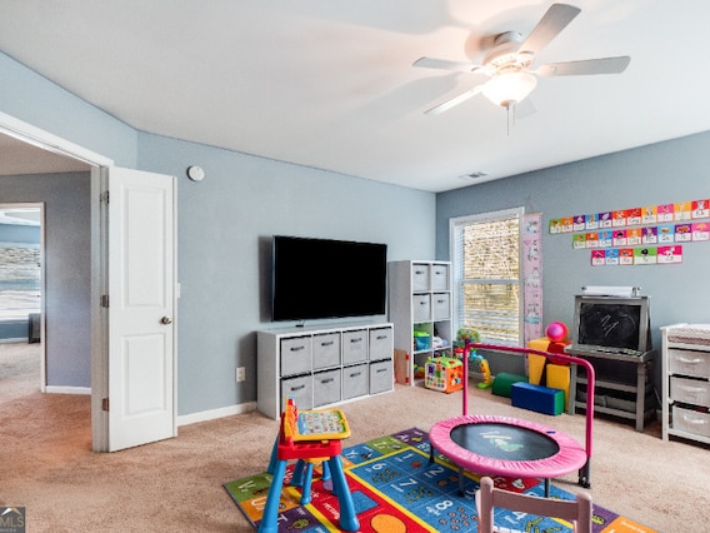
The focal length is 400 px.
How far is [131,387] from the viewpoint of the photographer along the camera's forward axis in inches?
118

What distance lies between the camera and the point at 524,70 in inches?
79.7

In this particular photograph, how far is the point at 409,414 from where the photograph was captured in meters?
3.74

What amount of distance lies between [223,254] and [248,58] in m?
1.95

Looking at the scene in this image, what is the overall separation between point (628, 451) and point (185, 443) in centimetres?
331

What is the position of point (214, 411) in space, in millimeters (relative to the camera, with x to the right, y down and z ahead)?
(-1279, 1311, 3642)

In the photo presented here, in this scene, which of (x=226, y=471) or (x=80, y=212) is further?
(x=80, y=212)

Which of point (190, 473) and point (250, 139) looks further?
point (250, 139)

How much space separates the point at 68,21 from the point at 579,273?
14.9ft

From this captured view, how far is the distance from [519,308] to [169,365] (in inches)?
147

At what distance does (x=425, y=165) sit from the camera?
4.38m

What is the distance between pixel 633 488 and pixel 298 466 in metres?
2.03

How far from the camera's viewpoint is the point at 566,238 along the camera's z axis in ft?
14.2

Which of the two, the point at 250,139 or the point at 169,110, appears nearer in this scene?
the point at 169,110

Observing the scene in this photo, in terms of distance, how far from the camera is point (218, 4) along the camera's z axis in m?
1.79

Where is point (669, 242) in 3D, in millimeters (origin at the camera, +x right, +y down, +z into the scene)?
(2788, -216, 3643)

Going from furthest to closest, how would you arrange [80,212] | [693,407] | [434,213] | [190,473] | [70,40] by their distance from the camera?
1. [434,213]
2. [80,212]
3. [693,407]
4. [190,473]
5. [70,40]

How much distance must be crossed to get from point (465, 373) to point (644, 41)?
2.28 m

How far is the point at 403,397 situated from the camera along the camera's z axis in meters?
4.29

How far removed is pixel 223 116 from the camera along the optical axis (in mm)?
3026

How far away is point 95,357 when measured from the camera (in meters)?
2.93

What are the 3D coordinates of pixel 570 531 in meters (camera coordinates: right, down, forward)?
(1.07, 1.32, 2.03)

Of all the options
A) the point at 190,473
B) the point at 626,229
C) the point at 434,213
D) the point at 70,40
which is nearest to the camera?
the point at 70,40
